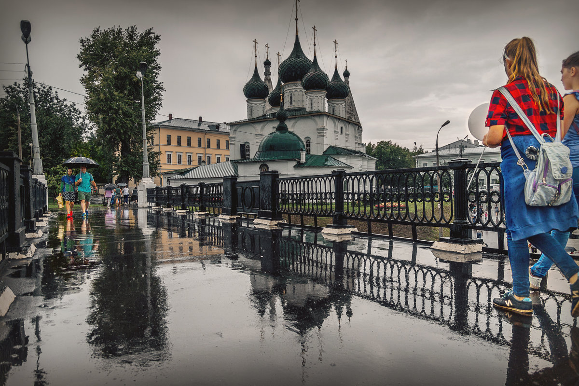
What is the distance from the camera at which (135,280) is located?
14.5 ft

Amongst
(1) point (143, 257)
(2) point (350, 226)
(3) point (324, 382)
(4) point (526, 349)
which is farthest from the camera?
(2) point (350, 226)

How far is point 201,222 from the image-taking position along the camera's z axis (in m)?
12.3

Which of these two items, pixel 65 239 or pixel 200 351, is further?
pixel 65 239

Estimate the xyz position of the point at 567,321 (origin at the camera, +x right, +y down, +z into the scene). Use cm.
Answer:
(216, 100, 288)

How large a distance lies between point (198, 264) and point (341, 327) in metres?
3.04

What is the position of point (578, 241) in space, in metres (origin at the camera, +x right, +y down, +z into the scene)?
(4.09, 0.68, 5.23)

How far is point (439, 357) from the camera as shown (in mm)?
2332

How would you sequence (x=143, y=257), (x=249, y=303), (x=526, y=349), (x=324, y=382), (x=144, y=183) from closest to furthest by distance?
(x=324, y=382), (x=526, y=349), (x=249, y=303), (x=143, y=257), (x=144, y=183)

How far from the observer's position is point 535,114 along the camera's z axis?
9.92 feet

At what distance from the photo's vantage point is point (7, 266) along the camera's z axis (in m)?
5.25

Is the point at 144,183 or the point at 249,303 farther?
the point at 144,183

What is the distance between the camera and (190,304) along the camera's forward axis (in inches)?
136

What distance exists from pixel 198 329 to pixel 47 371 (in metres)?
0.98

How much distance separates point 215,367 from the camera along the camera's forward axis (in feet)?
7.25

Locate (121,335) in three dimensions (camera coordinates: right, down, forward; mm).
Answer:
(-1238, 1046, 2725)

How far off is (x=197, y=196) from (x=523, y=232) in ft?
47.9

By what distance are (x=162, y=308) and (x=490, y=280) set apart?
348cm

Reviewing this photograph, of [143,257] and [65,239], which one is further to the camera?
[65,239]

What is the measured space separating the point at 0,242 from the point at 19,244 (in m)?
1.28

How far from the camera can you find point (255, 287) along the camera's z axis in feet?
13.2

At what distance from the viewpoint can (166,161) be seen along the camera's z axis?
6938cm

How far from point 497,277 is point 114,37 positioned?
42745 millimetres
